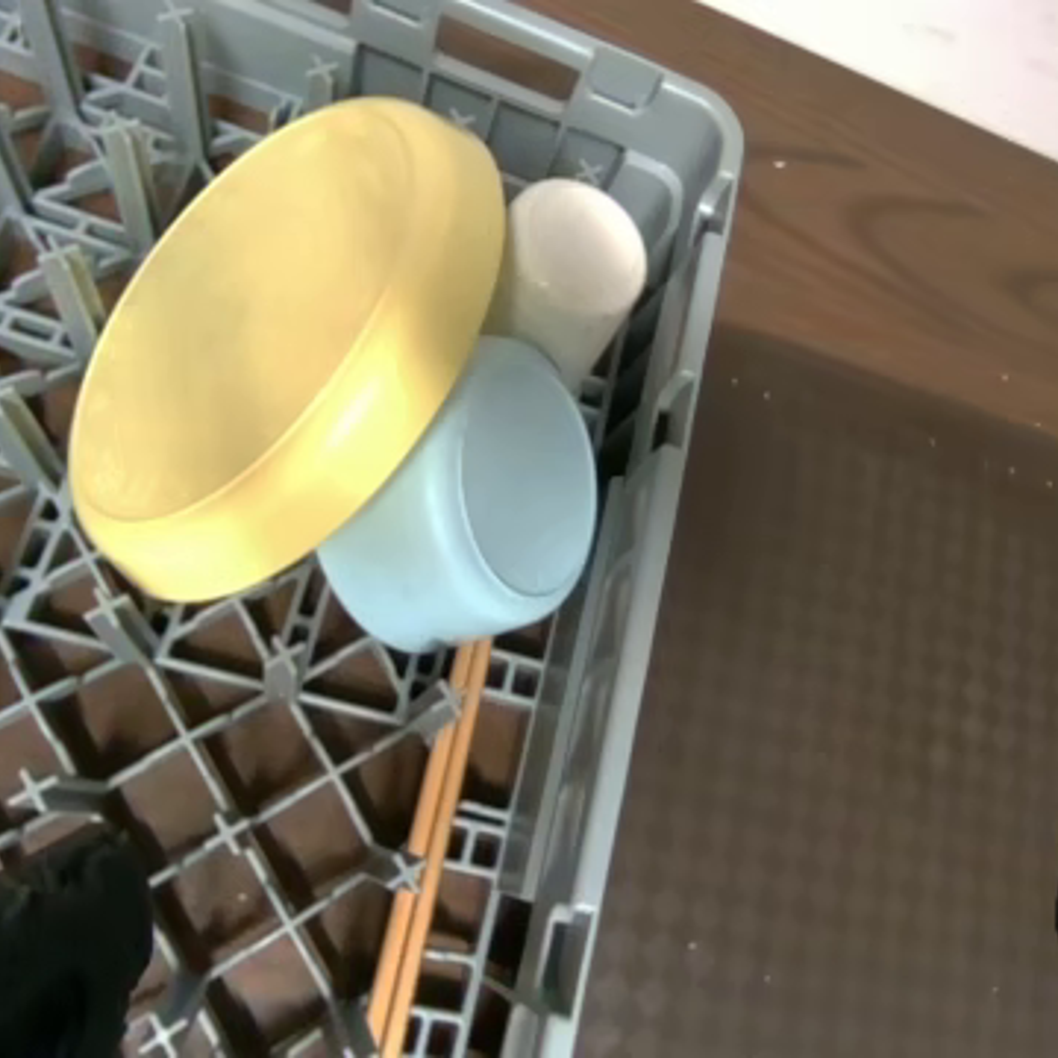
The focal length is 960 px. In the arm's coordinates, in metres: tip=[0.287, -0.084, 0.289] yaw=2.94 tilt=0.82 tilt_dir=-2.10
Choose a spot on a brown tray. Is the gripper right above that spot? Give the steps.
Brown tray: pixel (909, 674)
Spot straight below the gripper: (334, 844)
Gap right in the image ≈ 0.261 m
Gap up in the image ≈ 0.079 m
Image right, in the arm's axes = (cos(yaw), sin(yaw)) = (cos(2.94), sin(2.94)) = (-0.980, 0.200)
Image up, in the arm's axes = (-sin(yaw), cos(yaw)) = (-0.200, -0.980)
Move = gap right * image right + gap up * image up = 0.261 * (-0.980, 0.200) + 0.079 * (-0.200, -0.980) = (-0.272, -0.025) m
New position = tip + move = (0.287, -0.084) + (-0.272, -0.025) = (0.015, -0.109) m
Distance to move = sqrt((-0.272)^2 + (-0.025)^2) = 0.273 m
Lined up (within 0.02 m)? 0.273 >= 0.02, so no
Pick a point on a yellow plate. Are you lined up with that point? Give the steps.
Yellow plate: pixel (295, 324)
Spot straight below the gripper: (334, 844)
Gap right in the image ≈ -0.034 m
Gap up in the image ≈ 0.142 m
Image right, in the arm's axes = (cos(yaw), sin(yaw)) = (cos(2.94), sin(2.94)) = (-0.980, 0.200)
Image up, in the arm's axes = (-sin(yaw), cos(yaw)) = (-0.200, -0.980)
Move = gap right * image right + gap up * image up = -0.034 * (-0.980, 0.200) + 0.142 * (-0.200, -0.980) = (0.005, -0.146) m
New position = tip + move = (0.287, -0.084) + (0.005, -0.146) = (0.292, -0.230) m
Distance to move = sqrt(0.005^2 + (-0.146)^2) = 0.146 m
Lined up (within 0.02 m)? 0.146 >= 0.02, so no
